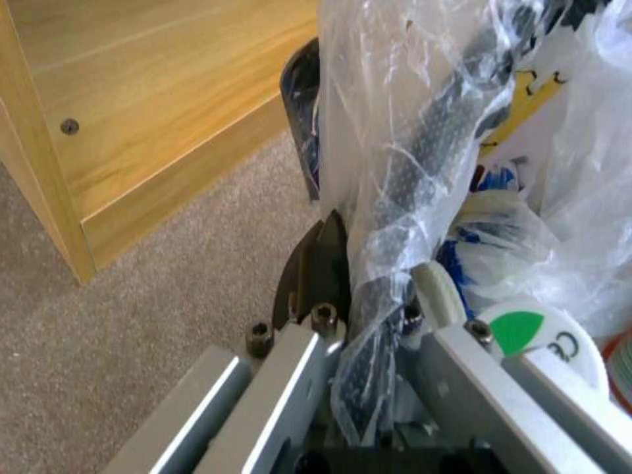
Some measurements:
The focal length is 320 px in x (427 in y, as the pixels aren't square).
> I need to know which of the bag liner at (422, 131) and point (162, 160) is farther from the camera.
point (162, 160)
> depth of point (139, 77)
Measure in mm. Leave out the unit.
353
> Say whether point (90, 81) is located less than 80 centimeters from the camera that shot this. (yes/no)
Yes.
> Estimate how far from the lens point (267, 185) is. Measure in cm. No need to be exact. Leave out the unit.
47
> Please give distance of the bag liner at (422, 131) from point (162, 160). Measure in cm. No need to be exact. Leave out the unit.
30
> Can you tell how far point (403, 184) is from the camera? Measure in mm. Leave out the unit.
98
